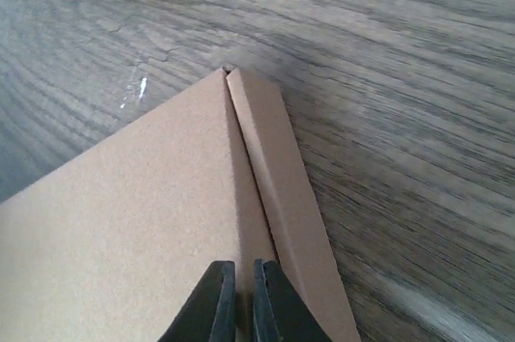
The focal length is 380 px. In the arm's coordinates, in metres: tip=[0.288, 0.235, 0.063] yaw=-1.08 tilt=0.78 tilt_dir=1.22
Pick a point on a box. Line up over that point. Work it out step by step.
Box: pixel (94, 257)
Going straight down, the gripper lands at: (243, 282)
Gap right in the picture: about -0.073 m
Gap up in the picture: about -0.002 m
Picture right, in the arm's axes = (cos(yaw), sin(yaw)) = (cos(-1.08), sin(-1.08)) = (0.471, -0.882)
Picture up, in the arm's axes = (-sin(yaw), cos(yaw)) = (0.882, 0.471)
Move = gap right * picture right + gap up * picture up = -0.073 * (0.471, -0.882) + (-0.002) * (0.882, 0.471) = (-0.036, 0.063) m
Goal = tip + move = (0.288, 0.235) + (-0.036, 0.063) = (0.252, 0.298) m
Distance to move = sqrt((-0.036)^2 + 0.063^2) = 0.073 m
Lined up before the move (within 0.02 m)? 0.073 >= 0.02, so no
